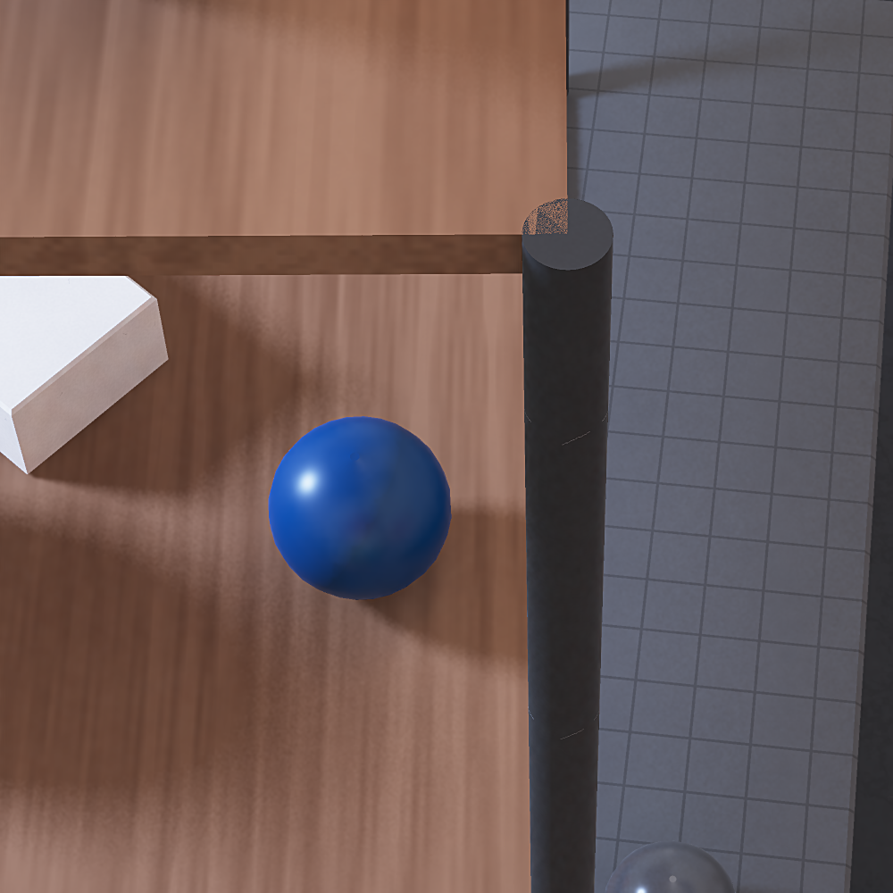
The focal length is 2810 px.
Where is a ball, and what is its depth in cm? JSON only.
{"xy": [360, 507], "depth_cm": 63.7}
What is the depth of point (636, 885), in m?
0.880
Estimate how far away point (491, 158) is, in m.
0.401
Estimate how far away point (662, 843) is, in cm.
89.3
